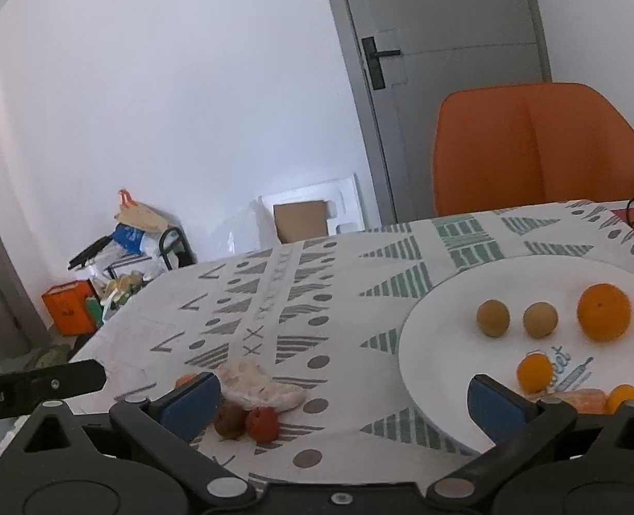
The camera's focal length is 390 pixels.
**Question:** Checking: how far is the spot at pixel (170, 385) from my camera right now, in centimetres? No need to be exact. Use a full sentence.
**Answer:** The spot at pixel (170, 385) appears at a camera distance of 32 cm.

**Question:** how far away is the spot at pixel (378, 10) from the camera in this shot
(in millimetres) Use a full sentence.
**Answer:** The z-distance from the camera to the spot at pixel (378, 10) is 1359 mm.

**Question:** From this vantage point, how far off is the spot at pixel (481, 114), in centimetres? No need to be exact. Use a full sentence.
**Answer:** The spot at pixel (481, 114) appears at a camera distance of 66 cm.

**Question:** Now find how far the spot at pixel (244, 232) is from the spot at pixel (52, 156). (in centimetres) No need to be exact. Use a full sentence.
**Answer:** The straight-line distance between the spot at pixel (52, 156) and the spot at pixel (244, 232) is 137 cm.

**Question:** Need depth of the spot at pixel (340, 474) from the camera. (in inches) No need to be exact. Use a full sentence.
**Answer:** Looking through the camera, the spot at pixel (340, 474) is about 8 in away.

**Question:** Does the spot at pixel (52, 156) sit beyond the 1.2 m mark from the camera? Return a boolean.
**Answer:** true

